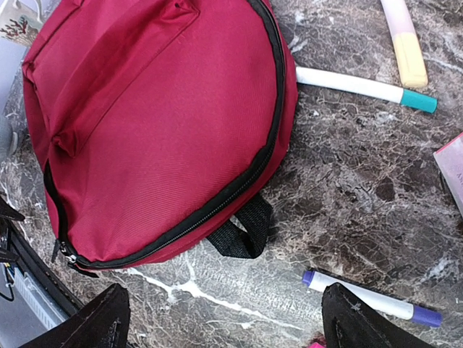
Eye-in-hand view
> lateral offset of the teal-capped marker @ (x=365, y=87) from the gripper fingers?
Right: 10.6cm.
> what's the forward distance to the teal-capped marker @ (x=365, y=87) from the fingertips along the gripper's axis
About 11.0cm.
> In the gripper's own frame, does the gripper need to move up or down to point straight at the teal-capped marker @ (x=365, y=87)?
Up.
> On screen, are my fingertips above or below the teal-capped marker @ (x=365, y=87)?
Below.
